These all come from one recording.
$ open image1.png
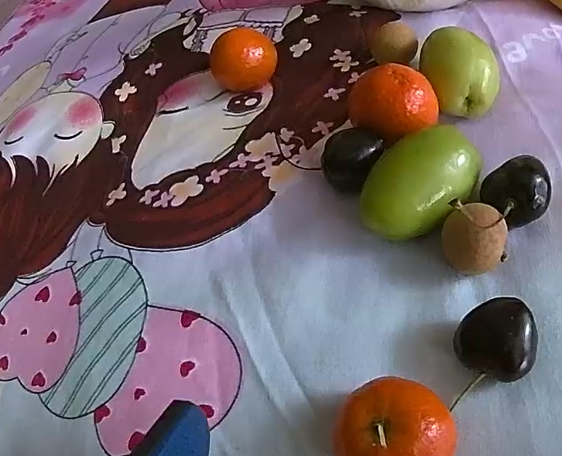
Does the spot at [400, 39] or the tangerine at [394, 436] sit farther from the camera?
spot at [400, 39]
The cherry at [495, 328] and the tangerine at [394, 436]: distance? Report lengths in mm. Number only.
49
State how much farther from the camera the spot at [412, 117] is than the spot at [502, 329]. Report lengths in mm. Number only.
54
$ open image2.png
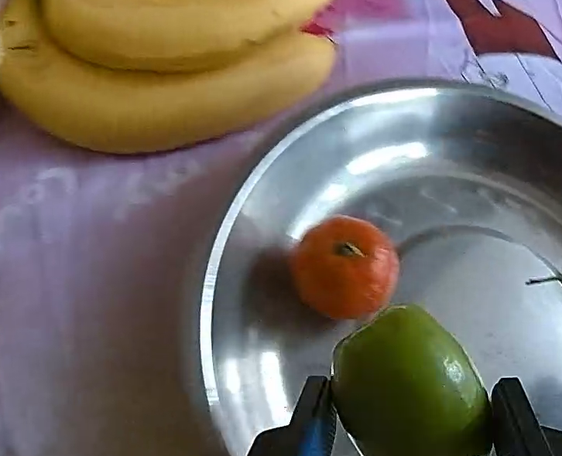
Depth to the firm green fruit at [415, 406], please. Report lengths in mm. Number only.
94
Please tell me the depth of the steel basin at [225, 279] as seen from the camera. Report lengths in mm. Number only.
154
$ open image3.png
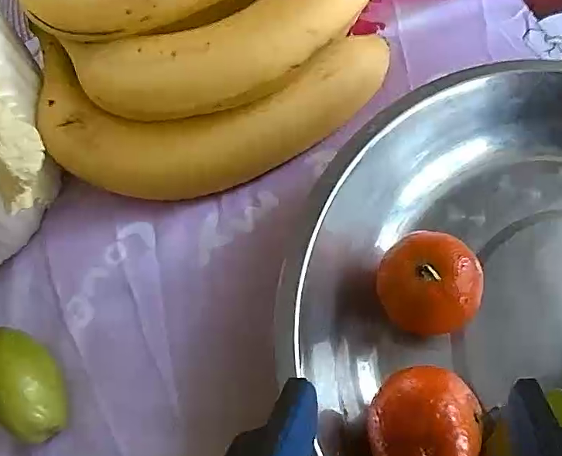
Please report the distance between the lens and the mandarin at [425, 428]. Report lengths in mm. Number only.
123
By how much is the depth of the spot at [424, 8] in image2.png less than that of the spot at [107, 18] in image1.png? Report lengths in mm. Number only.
58
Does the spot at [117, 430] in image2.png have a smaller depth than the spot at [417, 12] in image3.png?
Yes
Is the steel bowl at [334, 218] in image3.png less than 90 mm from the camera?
No
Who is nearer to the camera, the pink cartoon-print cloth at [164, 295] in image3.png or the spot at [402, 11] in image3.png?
pink cartoon-print cloth at [164, 295] in image3.png
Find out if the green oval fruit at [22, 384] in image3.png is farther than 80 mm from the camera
Yes
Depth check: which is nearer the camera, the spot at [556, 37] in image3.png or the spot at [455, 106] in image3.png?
spot at [455, 106] in image3.png
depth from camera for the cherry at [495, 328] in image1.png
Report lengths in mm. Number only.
139
